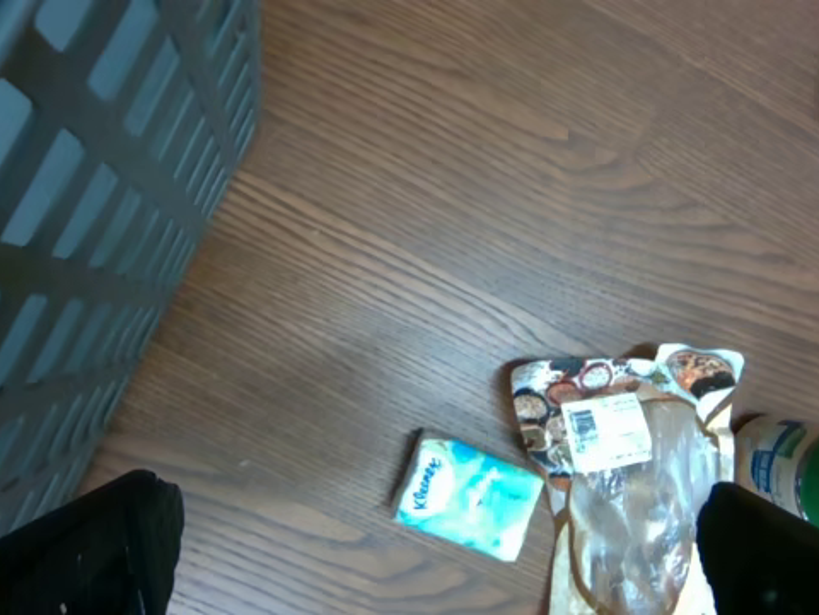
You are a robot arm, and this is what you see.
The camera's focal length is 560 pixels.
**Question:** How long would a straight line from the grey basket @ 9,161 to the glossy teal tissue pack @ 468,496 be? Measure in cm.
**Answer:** Roughly 26.3 cm in a straight line.

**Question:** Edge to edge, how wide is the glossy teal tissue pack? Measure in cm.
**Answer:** It measures about 5.1 cm.

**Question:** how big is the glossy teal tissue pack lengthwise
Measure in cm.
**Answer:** I'd say 7.6 cm.

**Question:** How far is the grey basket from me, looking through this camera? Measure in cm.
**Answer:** Estimated at 10.7 cm.

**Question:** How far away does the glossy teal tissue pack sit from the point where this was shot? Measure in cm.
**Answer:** It's about 31.0 cm away.

